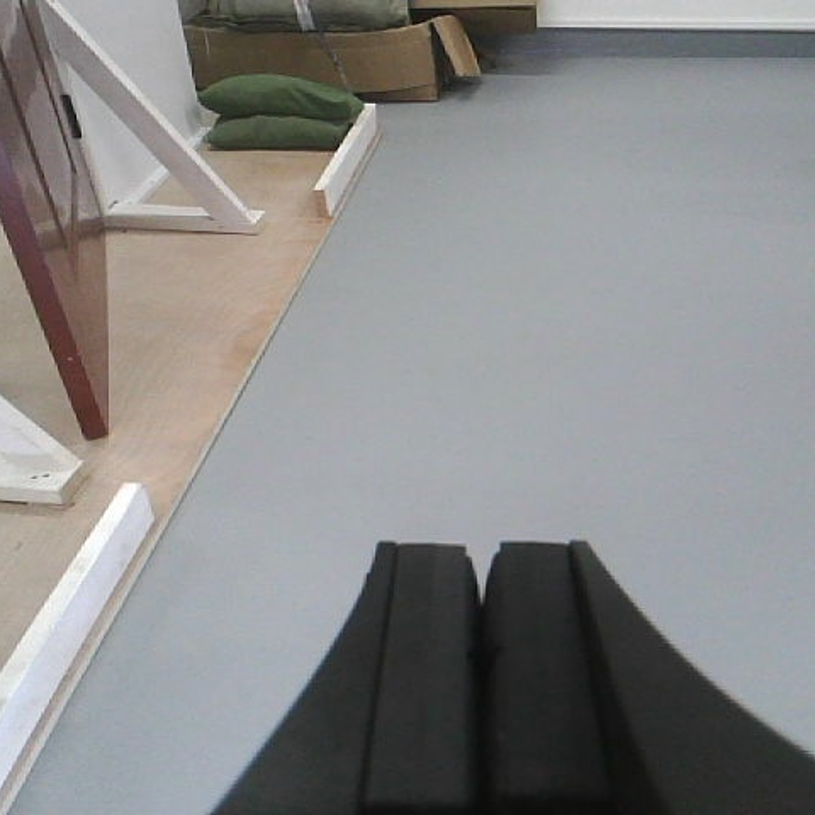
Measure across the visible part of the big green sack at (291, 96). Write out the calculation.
True size ~ 47.2 cm
Endpoints: (199, 94), (359, 99)
Size in pixels = sqrt((359 - 199)**2 + (99 - 94)**2) = 160 px
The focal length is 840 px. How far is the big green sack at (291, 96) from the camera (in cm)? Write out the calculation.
Depth = focal length * true size / size in pixels = 840 * 47.2 / 160 = 247.8 cm
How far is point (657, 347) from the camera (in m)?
1.713
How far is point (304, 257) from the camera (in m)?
2.017
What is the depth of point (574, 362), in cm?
167.5
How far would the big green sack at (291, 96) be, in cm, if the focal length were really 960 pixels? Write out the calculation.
Depth = focal length * true size / size in pixels = 960 * 47.2 / 160 = 283.2 cm
